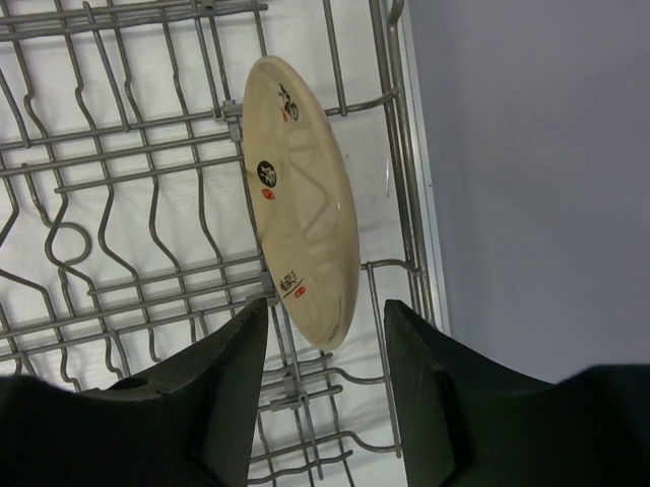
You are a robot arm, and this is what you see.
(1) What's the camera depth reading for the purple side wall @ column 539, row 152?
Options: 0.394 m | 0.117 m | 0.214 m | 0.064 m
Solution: 0.214 m
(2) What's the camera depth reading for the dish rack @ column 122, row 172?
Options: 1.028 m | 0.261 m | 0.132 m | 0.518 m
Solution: 0.261 m
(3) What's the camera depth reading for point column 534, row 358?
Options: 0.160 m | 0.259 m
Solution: 0.259 m
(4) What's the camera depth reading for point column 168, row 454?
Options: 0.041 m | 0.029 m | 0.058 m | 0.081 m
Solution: 0.058 m
